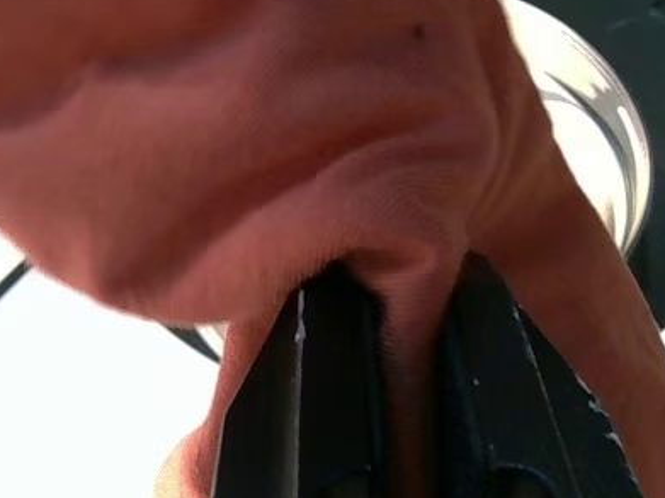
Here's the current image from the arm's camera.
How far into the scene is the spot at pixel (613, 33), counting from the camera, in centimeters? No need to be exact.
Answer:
Roughly 31 centimeters from the viewpoint.
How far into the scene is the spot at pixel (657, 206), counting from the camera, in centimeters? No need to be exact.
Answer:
Roughly 37 centimeters from the viewpoint.
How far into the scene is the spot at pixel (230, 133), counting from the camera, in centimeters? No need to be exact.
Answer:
Roughly 10 centimeters from the viewpoint.
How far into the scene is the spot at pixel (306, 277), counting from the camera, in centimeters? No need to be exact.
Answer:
Roughly 10 centimeters from the viewpoint.
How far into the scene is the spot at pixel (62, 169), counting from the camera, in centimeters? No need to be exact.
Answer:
Roughly 10 centimeters from the viewpoint.
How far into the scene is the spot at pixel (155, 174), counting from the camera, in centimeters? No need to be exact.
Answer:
Roughly 10 centimeters from the viewpoint.
